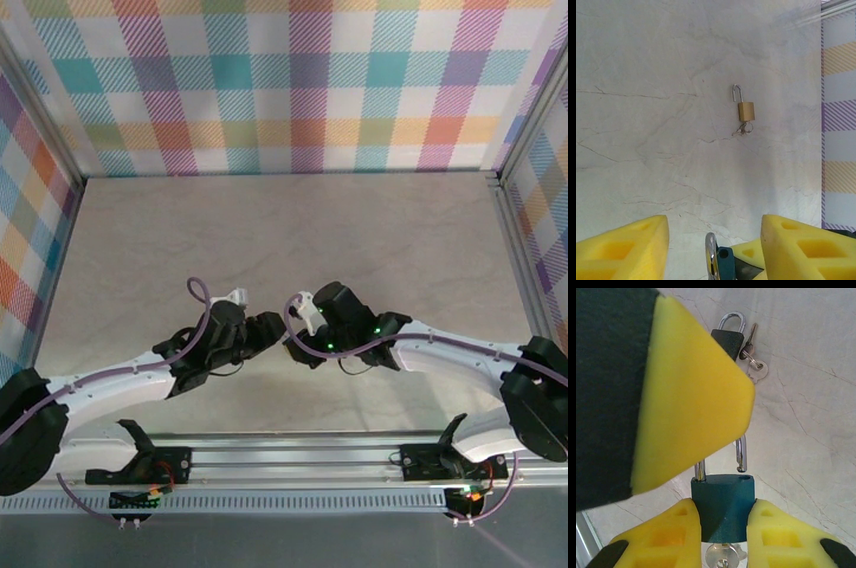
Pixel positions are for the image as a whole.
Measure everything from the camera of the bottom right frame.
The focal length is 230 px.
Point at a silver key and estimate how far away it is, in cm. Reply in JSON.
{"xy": [722, 557], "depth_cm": 8.9}
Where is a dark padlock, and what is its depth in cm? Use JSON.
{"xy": [728, 341], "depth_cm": 20.5}
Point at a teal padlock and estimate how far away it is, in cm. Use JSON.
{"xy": [723, 505], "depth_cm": 8.2}
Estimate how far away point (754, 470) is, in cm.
18.3
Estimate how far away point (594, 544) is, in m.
0.222
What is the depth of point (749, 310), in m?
0.218
